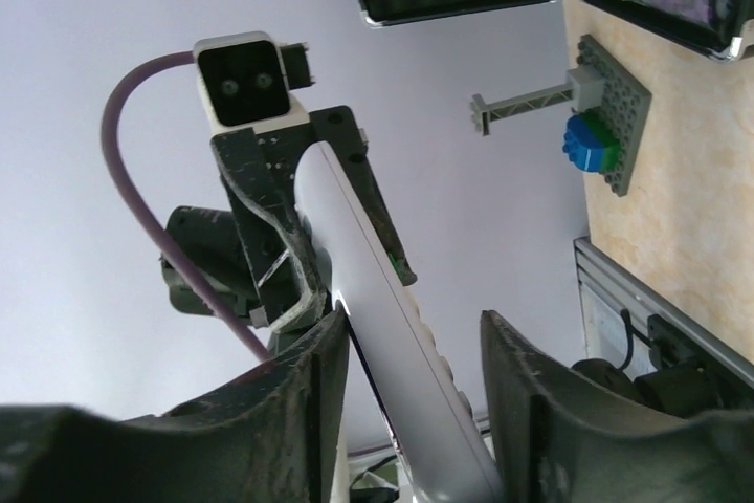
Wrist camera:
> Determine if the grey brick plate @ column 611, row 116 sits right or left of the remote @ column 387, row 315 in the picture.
right
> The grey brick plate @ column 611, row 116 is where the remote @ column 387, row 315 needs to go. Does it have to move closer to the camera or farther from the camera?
farther
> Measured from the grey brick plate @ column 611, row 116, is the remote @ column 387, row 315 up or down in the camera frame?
down
